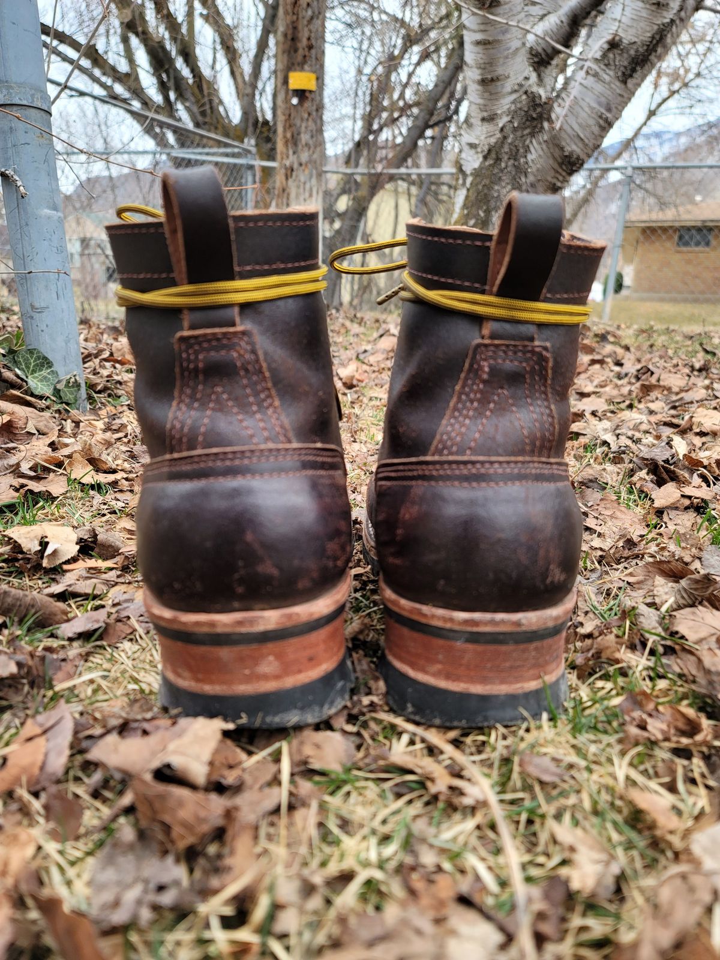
(1) Need depth of the brown leather boot at column 238, row 463 from the camera. Measure in centimeters. No need to be exact. Use a full sentence.
Solution: Along the camera's viewing axis, the brown leather boot at column 238, row 463 is 35 centimeters out.
(2) Under 18 centimeters from the camera, the yellow boot lace at column 458, row 297?
Solution: No
(3) Say the depth of the pair of leather boots at column 288, row 463. Measure in centimeters. No need to be exact. Use a full sentence.
Solution: In this image, the depth of the pair of leather boots at column 288, row 463 is roughly 35 centimeters.
